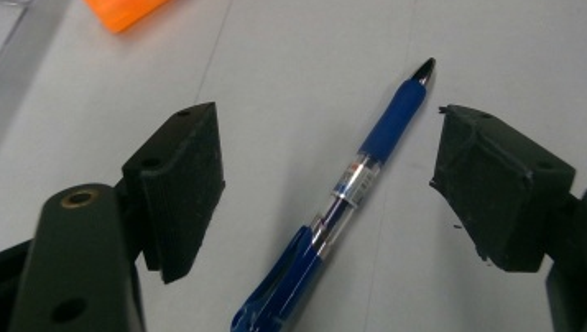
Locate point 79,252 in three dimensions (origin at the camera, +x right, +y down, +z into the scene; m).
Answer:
(-0.037, 0.015, 0.062)

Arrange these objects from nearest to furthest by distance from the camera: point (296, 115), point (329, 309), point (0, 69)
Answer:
point (329, 309)
point (296, 115)
point (0, 69)

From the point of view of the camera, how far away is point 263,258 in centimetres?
14.2

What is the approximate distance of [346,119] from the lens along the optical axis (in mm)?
156

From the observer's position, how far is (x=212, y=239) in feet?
0.481

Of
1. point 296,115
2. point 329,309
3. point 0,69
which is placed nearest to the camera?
point 329,309

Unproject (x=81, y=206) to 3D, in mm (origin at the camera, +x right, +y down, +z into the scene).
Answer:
(-43, 8, 74)

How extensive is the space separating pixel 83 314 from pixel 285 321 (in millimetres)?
94

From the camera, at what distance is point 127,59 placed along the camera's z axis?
0.588 ft

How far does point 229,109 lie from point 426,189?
9.3cm

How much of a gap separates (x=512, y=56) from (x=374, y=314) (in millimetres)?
128

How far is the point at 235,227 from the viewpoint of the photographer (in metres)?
0.147

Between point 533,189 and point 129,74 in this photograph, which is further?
point 129,74

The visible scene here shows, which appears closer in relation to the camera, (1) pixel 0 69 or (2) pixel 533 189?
(2) pixel 533 189

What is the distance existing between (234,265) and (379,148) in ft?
0.241

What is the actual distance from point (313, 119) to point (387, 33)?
0.056 metres

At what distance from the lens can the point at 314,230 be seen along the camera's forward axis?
13.7cm

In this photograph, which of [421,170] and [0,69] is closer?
[421,170]

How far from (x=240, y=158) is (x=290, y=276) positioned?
0.055m

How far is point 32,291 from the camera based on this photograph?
0.055 meters

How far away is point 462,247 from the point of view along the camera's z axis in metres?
0.135

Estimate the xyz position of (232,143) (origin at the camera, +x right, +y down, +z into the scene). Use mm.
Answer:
(-27, -10, 159)

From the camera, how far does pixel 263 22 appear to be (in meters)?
0.177
